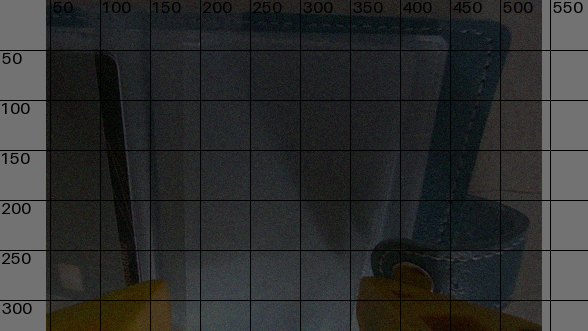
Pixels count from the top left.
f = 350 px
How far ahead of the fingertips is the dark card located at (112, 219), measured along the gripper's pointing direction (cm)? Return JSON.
{"result_cm": 1.9}
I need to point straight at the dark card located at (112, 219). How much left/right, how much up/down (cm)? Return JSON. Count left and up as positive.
{"left_cm": 4.6, "up_cm": 1.2}
